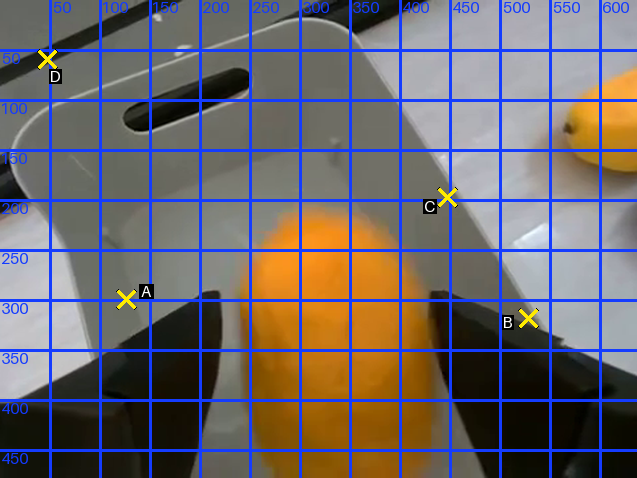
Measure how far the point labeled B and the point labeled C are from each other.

They're about 0.046 metres apart.

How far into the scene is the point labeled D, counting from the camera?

About 1.247 metres.

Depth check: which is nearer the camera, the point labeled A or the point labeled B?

Pretty sure it's the point labeled B.

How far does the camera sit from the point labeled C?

Close to 0.152 metres.

